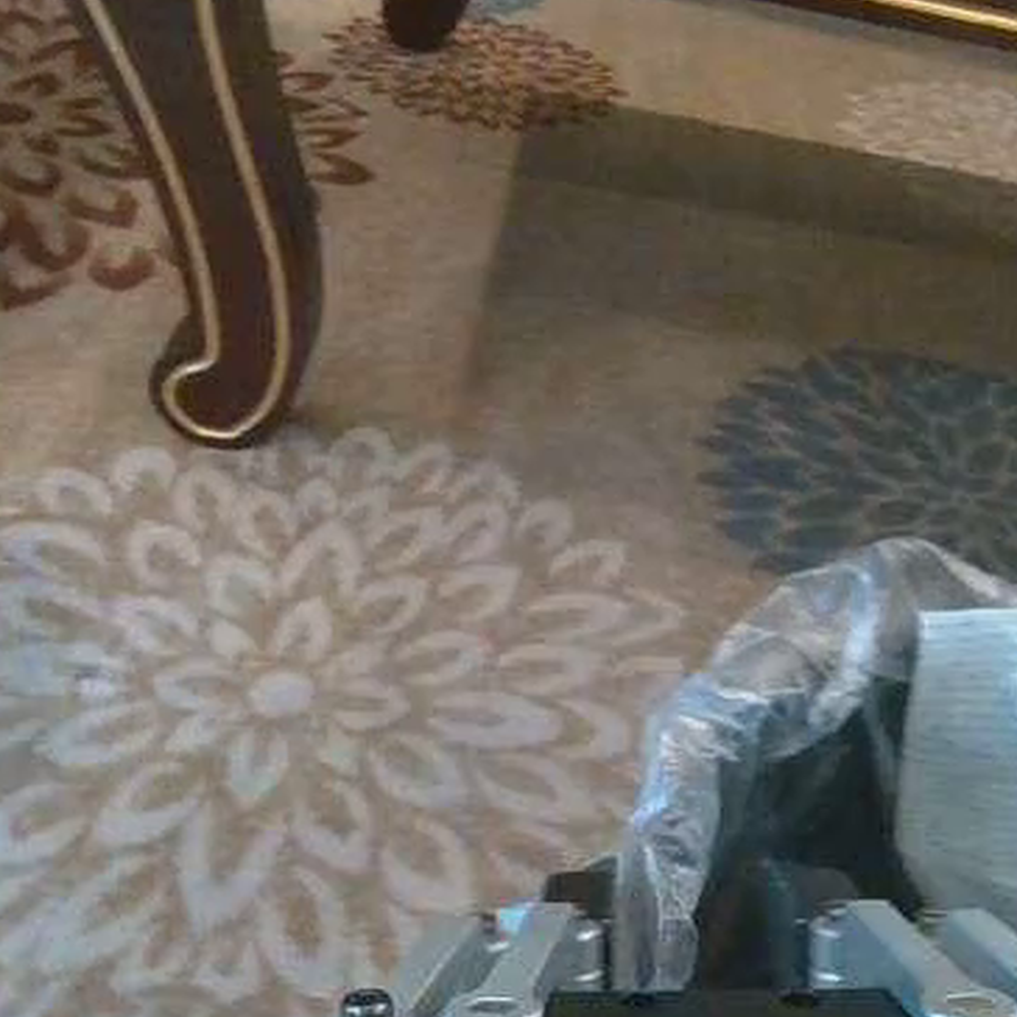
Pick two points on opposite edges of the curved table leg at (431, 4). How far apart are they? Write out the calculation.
Physical size ≈ 8.4 cm
Opposite edges: (384, 4), (465, 4)
Size in the image = 465 - 384 = 81 px
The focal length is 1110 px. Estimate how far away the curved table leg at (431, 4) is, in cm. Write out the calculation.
Depth = focal length · physical size / size in the image = 1110 · 8.4 / 81 = 115.1 cm
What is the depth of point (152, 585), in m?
0.601
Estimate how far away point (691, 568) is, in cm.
68.6
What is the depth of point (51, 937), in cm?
46.0
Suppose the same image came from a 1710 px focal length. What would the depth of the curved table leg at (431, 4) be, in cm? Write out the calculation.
Depth = focal length · physical size / size in the image = 1710 · 8.4 / 81 = 177.3 cm
